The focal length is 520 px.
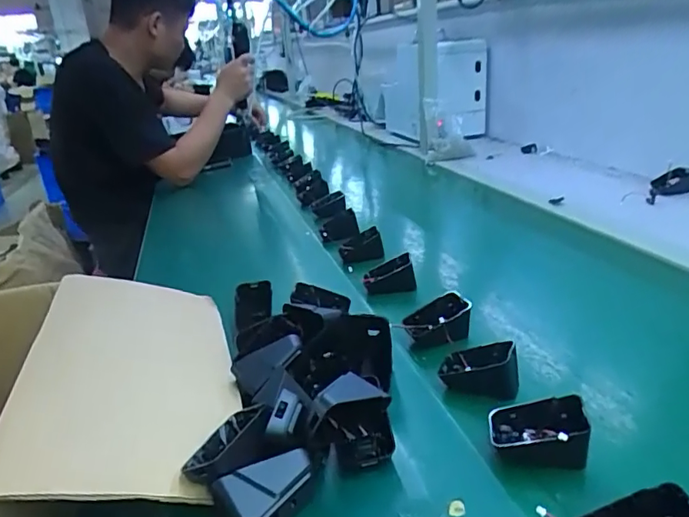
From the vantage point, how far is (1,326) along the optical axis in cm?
63.4

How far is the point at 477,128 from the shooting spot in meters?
1.536

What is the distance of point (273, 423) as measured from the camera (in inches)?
14.17

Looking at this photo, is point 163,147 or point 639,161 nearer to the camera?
point 163,147

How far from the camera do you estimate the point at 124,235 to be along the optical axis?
1.416m

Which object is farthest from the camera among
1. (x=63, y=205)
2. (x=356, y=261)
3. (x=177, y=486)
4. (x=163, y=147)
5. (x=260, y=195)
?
(x=63, y=205)

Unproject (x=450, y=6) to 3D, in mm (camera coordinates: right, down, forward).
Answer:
(272, -648, 1335)

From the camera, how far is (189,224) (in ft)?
4.663

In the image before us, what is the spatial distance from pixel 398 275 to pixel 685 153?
52.84 inches

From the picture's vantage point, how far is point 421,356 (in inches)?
21.17

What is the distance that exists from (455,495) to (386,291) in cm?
33.8

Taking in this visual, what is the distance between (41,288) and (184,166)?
804mm

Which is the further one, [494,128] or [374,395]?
[494,128]

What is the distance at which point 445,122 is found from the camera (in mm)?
1415

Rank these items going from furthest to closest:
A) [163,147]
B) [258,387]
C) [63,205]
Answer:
[63,205] → [163,147] → [258,387]

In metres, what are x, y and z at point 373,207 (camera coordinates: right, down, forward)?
(0.072, -0.127, 1.293)

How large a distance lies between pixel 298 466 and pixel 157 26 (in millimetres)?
1587

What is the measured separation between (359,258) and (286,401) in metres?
0.429

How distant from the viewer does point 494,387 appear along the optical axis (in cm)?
45.8

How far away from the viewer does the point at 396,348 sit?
53.0 cm

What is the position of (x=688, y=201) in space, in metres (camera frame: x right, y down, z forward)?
(0.614, -0.102, 0.926)

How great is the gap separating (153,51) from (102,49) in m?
0.267

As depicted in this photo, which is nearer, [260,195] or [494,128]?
[260,195]
